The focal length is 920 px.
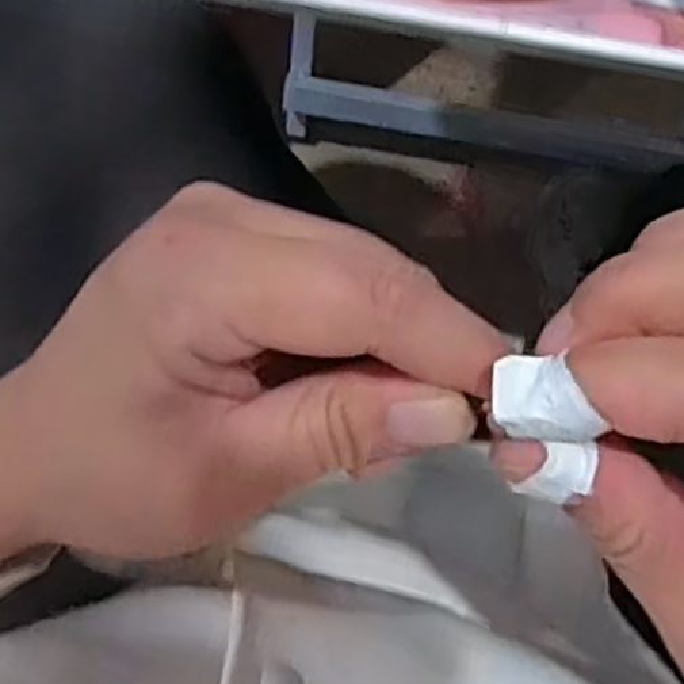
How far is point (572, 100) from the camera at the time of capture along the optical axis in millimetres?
867

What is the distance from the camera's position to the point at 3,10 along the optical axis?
53.3cm

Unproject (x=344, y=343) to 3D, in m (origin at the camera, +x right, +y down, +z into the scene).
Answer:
(0.001, -0.001, 0.177)

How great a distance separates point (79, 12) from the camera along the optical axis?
0.565 metres

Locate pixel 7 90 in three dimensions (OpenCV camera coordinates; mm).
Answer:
(-213, -161, 566)

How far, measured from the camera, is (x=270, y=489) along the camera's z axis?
19.5cm

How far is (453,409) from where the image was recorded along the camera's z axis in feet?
0.632

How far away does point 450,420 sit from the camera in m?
0.193

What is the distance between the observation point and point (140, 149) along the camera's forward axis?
0.638 meters

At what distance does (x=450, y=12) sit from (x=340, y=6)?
4.5cm

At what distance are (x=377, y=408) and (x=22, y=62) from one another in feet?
1.524

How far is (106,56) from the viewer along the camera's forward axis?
1.939 feet

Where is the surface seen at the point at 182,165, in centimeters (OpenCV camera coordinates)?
(-11.7, -13.1, 66.1)

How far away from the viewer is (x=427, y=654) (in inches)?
9.92
